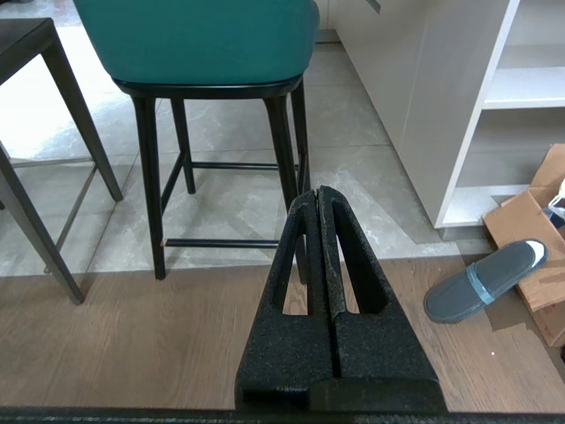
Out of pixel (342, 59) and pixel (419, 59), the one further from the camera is pixel (342, 59).
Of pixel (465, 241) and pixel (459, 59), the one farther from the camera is pixel (465, 241).
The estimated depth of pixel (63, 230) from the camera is 1058 millimetres.
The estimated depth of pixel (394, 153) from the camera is 1451 millimetres.
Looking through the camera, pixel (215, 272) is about 1034 millimetres away.
